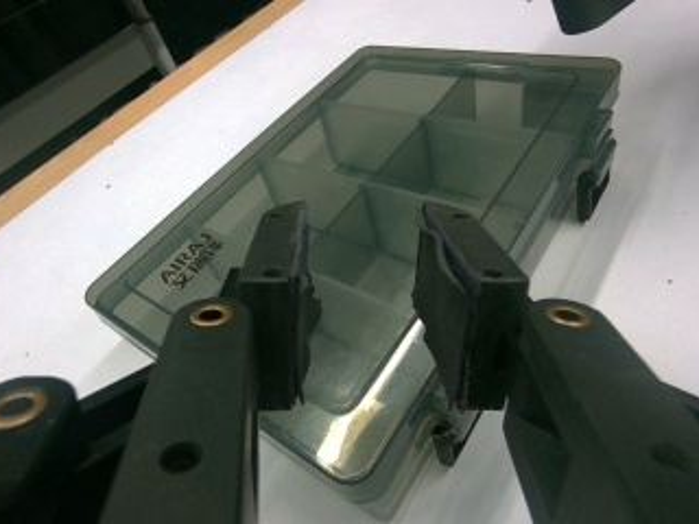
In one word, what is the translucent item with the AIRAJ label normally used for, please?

Storage

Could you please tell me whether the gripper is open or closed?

It is open

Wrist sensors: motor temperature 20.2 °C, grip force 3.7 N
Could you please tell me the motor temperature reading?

20.2 °C

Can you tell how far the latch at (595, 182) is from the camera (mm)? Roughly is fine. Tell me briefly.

187 mm from the camera.

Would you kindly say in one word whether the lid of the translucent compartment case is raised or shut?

Shut

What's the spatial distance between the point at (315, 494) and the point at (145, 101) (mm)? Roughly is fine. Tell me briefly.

Roughly 439 mm in a straight line.

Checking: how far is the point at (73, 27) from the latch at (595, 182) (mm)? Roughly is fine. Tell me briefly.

Estimated: 1920 mm.

